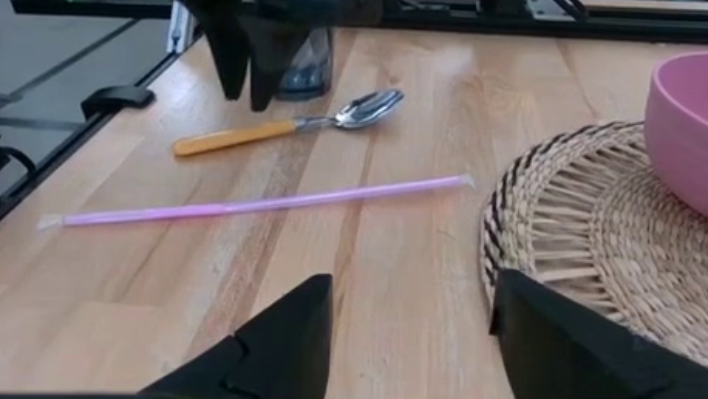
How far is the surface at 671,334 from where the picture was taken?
About 24.3 centimetres.
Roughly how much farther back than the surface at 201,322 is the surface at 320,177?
About 10.7 centimetres.
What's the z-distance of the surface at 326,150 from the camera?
About 39.4 centimetres.
